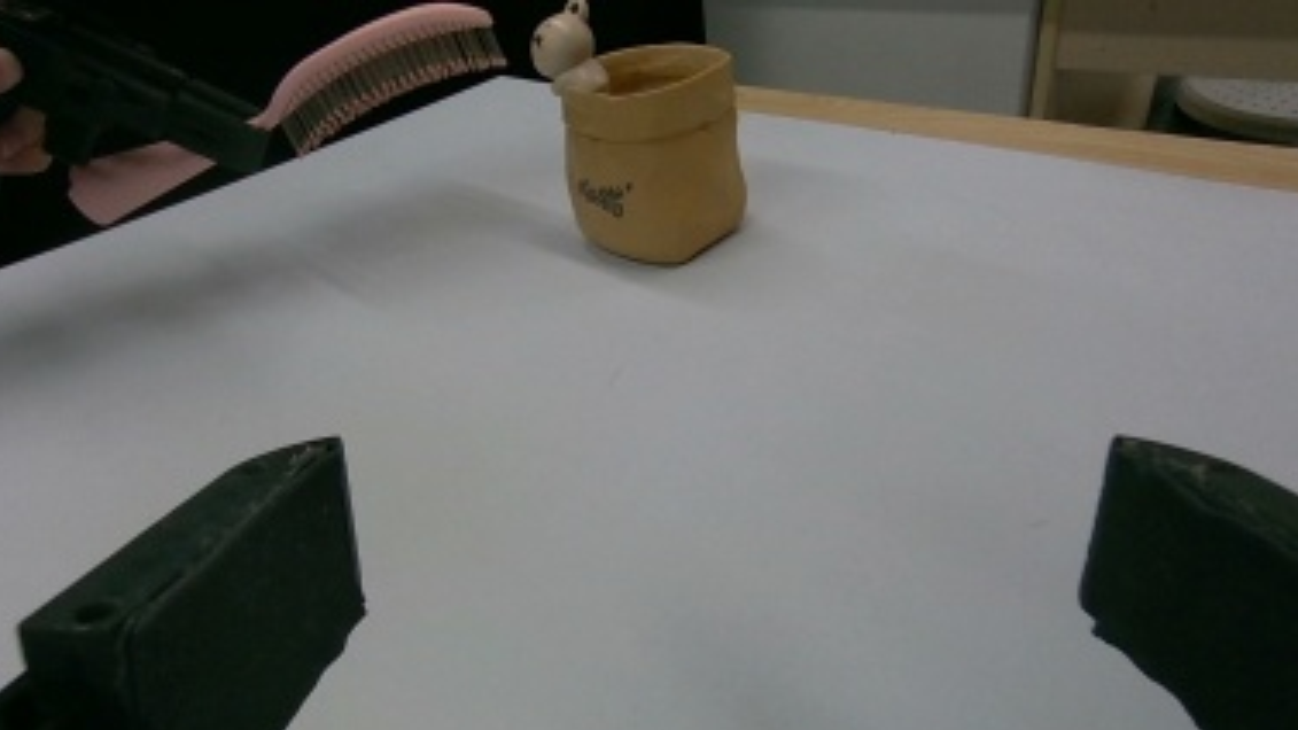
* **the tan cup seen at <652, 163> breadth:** 77 millimetres
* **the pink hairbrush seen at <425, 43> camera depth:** 357 millimetres
